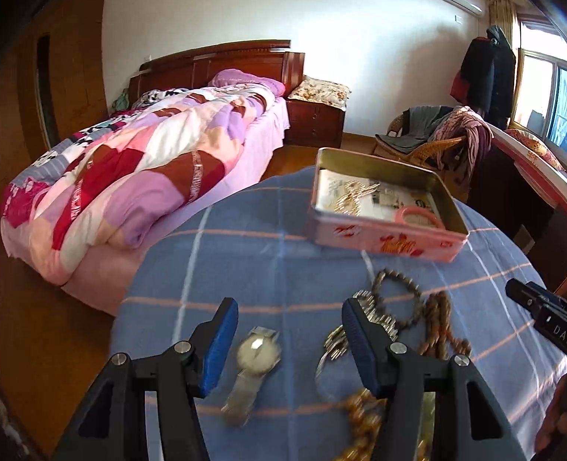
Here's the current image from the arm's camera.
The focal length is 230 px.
Prompt: What's nearer the camera in this picture, the silver watch at [255, 363] or the blue checked cloth at [268, 269]?
Response: the silver watch

Prompt: Which is the closer of the two, the pink tin box at [382, 243] or the patchwork quilt at [130, 165]?
Response: the pink tin box

Prompt: Quick check: how far is the blue checked cloth at [268, 269] from the patchwork quilt at [130, 165]? A rough figure will do.
Response: about 65 centimetres

Prompt: How far into the scene is the surface at [298, 291], counting from the camera? A rough figure will do.
Response: about 20 centimetres

